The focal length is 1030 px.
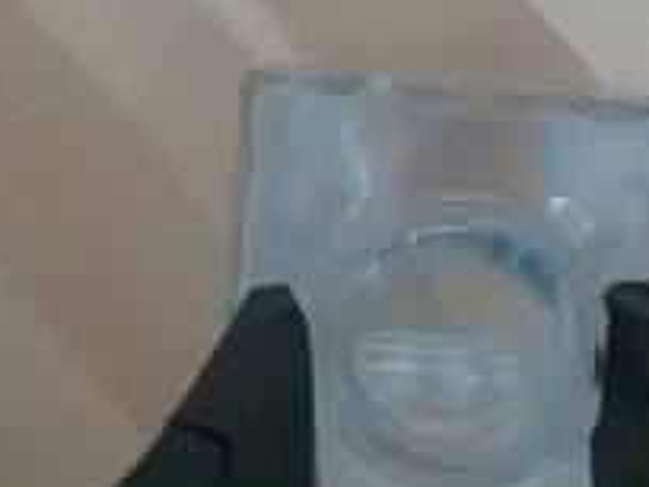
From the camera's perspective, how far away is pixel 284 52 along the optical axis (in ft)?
0.810

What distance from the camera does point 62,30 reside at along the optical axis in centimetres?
25.3

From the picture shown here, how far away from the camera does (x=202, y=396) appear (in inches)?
3.22

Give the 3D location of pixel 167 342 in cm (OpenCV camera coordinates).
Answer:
(-3.9, 2.4, 25.9)

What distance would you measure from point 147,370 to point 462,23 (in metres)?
0.115

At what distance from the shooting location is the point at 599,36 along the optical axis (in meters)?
0.237

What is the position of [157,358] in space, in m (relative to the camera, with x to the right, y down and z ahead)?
(-0.042, 0.028, 0.260)

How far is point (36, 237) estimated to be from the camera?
260mm

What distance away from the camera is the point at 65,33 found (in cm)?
25.3

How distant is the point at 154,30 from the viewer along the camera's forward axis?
25.0 cm

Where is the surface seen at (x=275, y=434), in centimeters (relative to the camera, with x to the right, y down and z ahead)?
(-0.4, 1.5, 8.1)

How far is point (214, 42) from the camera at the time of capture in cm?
24.9

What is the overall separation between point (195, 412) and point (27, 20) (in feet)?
0.649

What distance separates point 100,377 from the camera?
262 mm
